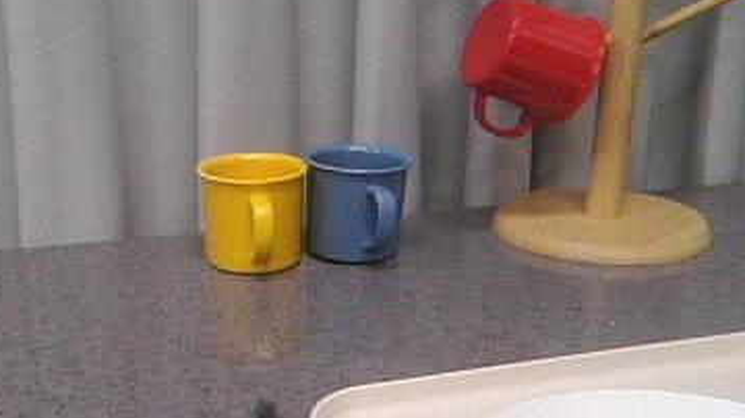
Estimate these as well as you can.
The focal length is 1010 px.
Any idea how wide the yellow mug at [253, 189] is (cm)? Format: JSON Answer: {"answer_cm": 6.7}
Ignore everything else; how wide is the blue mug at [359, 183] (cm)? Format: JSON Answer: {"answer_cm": 6.9}
